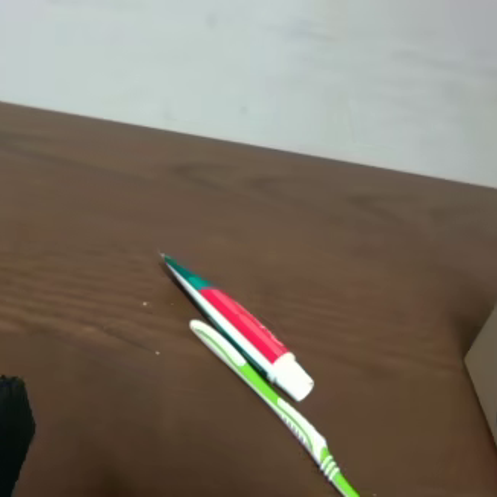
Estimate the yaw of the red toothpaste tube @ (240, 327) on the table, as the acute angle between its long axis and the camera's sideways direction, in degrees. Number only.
45

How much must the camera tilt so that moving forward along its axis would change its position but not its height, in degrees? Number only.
34

